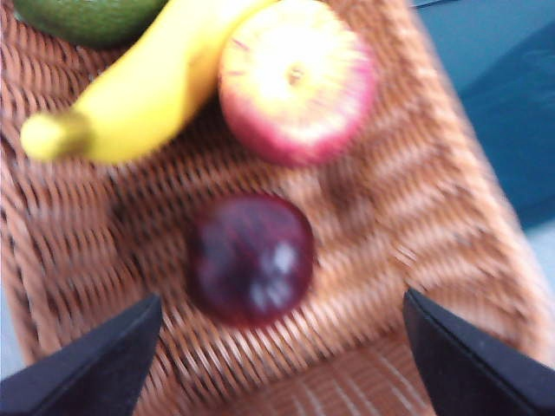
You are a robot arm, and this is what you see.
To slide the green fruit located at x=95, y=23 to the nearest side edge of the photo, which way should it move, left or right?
left

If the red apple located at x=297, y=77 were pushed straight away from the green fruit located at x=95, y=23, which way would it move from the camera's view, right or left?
right

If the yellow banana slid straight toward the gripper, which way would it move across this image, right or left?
right

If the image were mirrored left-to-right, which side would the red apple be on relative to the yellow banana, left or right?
left

